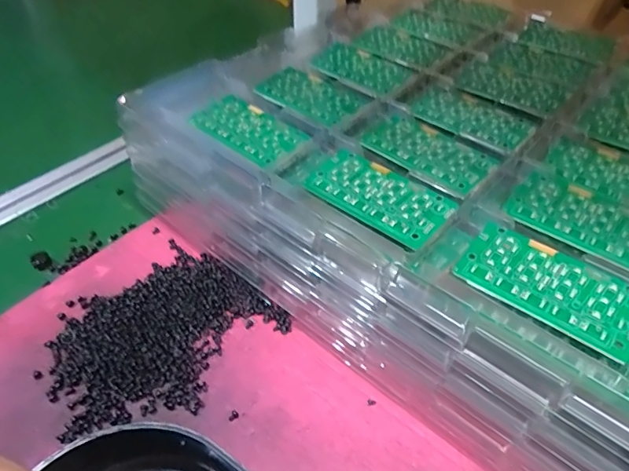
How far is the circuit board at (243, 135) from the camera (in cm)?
35.3
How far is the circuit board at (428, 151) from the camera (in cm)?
34.6
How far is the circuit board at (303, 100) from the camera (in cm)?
39.7
